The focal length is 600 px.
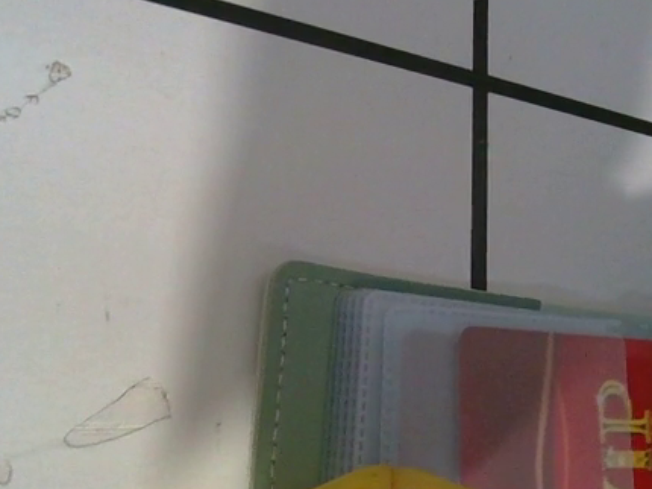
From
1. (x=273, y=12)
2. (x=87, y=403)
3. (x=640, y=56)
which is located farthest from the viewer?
(x=640, y=56)

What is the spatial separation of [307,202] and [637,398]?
74 mm

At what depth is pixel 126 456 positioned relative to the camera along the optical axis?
92mm

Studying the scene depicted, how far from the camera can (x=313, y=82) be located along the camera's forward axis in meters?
0.115

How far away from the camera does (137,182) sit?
0.330ft

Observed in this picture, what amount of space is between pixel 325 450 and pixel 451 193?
0.186 ft

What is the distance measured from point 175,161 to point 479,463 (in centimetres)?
7.2

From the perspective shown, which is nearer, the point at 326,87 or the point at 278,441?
the point at 278,441

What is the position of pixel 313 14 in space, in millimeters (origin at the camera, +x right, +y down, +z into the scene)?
(-2, -44, 118)

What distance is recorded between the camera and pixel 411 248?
11.6 centimetres

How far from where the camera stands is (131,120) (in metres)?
0.102

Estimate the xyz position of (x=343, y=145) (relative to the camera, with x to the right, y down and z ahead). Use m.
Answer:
(0.003, -0.019, 0.115)

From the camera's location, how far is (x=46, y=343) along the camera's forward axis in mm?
92

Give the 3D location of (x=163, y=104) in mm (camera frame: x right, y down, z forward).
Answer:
(-27, -23, 104)

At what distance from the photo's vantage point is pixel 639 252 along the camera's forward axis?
0.138 metres

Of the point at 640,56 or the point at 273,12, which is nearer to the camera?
the point at 273,12

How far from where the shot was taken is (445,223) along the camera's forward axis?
120 millimetres

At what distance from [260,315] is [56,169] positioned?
39 millimetres

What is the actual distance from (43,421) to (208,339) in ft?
0.087

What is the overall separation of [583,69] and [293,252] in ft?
0.285

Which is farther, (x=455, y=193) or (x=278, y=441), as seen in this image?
(x=455, y=193)

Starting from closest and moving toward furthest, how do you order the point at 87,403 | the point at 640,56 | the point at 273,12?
1. the point at 87,403
2. the point at 273,12
3. the point at 640,56

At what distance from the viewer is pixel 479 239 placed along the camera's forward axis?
0.122 m
